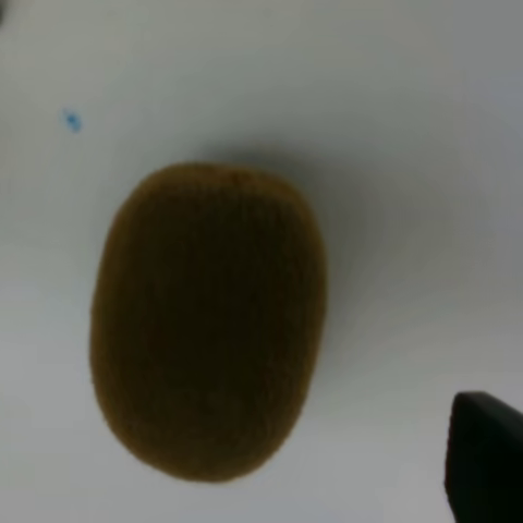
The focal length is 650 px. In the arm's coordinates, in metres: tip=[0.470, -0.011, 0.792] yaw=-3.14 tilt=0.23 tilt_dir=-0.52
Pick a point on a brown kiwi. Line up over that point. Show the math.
Brown kiwi: at (206, 320)
Where the gripper would land: (216, 380)
Gap right in the picture ≈ -0.002 m
Gap up in the picture ≈ 0.013 m
Picture right, in the arm's axes = (cos(yaw), sin(yaw)) = (cos(-3.14), sin(-3.14)) = (-1.000, -0.002)
Picture up, in the arm's axes = (-sin(yaw), cos(yaw)) = (0.002, -1.000)
Move = gap right × picture right + gap up × picture up = -0.002 × (-1.000, -0.002) + 0.013 × (0.002, -1.000) = (0.002, -0.013) m
New position = tip + move = (0.470, -0.011) + (0.002, -0.013) = (0.472, -0.024) m
Length of the move = √(0.002² + (-0.013)²) = 0.013 m
Already lined up (within 0.02 m)? 0.013 < 0.02, so yes
